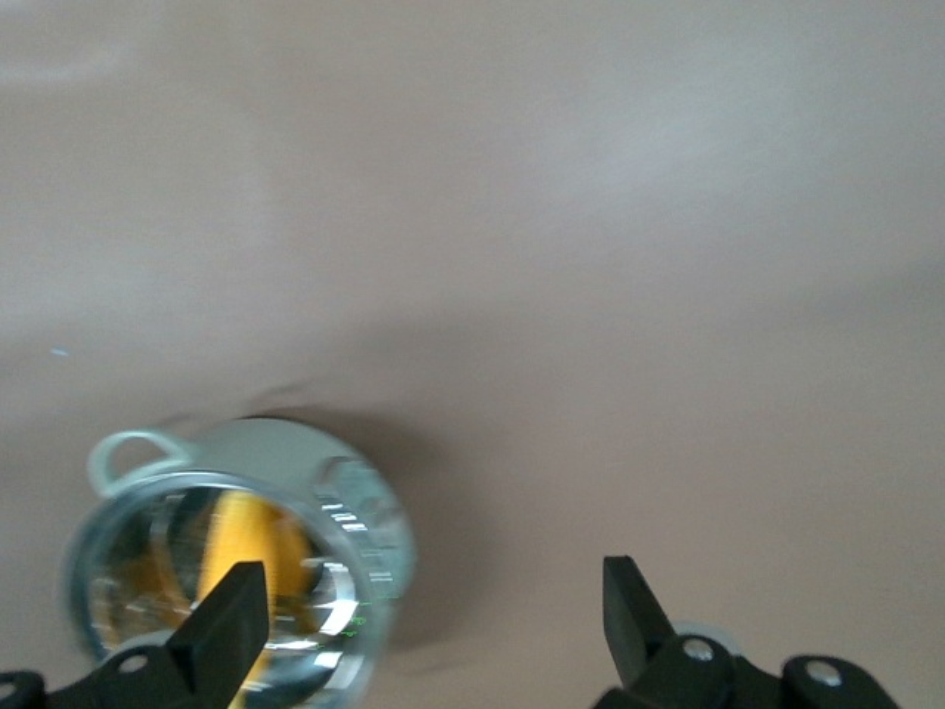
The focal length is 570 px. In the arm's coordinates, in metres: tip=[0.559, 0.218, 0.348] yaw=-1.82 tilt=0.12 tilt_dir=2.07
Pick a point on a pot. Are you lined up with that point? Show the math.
Pot: pixel (361, 531)
Spot straight below the gripper: (493, 348)
Error right in the image ≈ -0.097 m
Error up in the image ≈ -0.124 m
Image right, in the arm's axes = (cos(yaw), sin(yaw)) = (cos(-1.82), sin(-1.82)) = (-0.247, -0.969)
Image up, in the arm's axes = (-sin(yaw), cos(yaw)) = (0.969, -0.247)
Move = error right * image right + error up * image up = -0.097 * (-0.247, -0.969) + (-0.124) * (0.969, -0.247) = (-0.096, 0.125) m
New position = tip + move = (0.559, 0.218) + (-0.096, 0.125) = (0.463, 0.343) m
Length of the move = sqrt((-0.096)^2 + 0.125^2) = 0.158 m
Lined up (within 0.02 m)? 0.158 >= 0.02, so no
